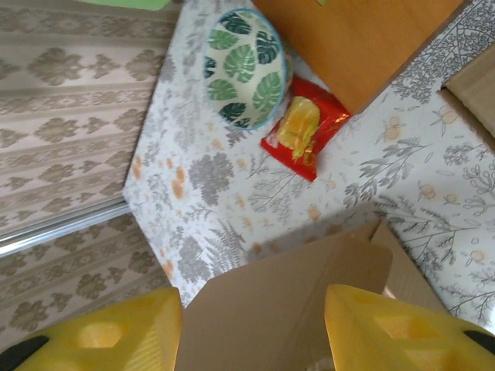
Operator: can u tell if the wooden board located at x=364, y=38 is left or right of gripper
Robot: Right
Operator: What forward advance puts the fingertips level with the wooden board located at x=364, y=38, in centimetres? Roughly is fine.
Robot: 22 cm
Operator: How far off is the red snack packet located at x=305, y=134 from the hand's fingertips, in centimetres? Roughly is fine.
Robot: 25 cm
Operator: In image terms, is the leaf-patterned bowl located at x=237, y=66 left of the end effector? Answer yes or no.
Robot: Yes
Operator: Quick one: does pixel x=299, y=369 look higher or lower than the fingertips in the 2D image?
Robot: Lower
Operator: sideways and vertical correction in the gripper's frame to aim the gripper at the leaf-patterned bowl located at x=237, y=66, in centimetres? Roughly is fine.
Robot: Left by 1 cm / up by 5 cm
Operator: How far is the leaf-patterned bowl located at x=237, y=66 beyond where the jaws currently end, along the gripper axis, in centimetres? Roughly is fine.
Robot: 32 cm
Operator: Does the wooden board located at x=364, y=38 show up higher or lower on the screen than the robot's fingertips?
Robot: Higher
